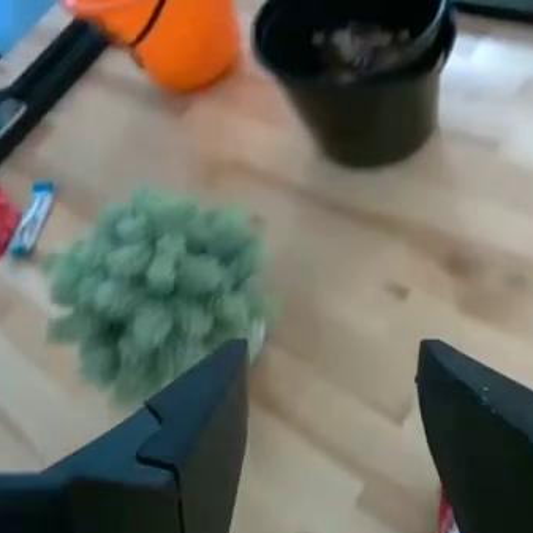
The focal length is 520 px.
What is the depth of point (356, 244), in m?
0.409
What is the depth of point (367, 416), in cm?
34.4
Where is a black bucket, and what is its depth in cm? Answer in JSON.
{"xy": [369, 116], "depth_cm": 36.5}
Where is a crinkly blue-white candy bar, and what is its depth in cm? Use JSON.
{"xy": [35, 215], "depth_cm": 53.3}
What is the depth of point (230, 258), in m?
0.323
